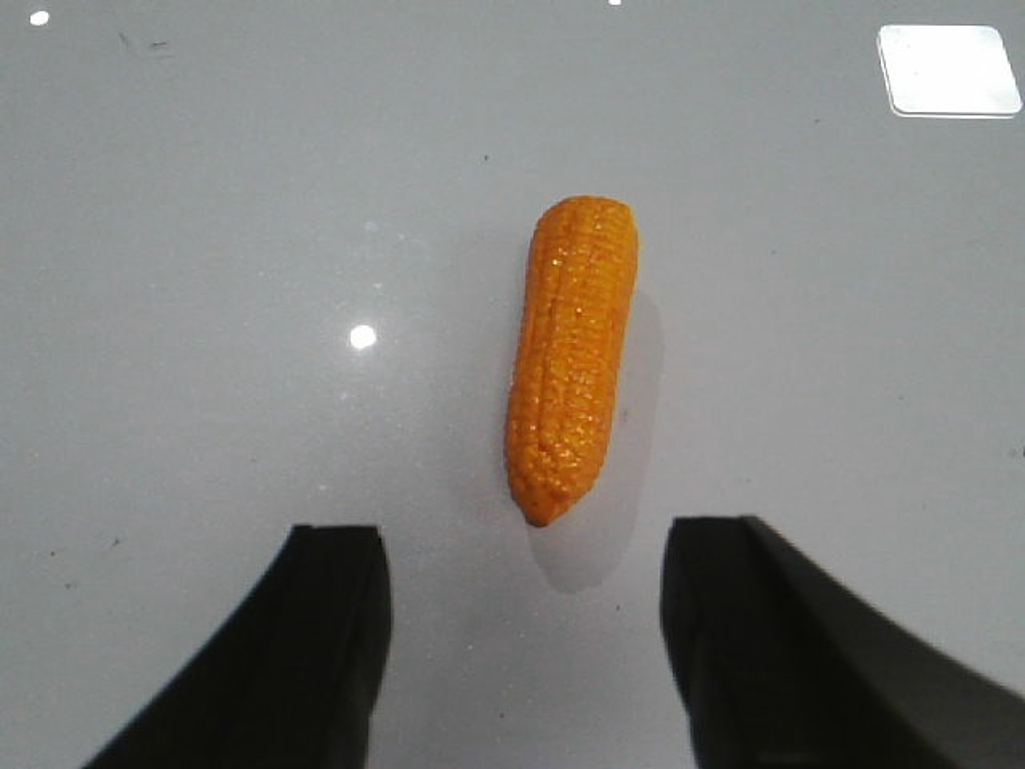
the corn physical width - 1.4 inches
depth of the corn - 11.6 inches
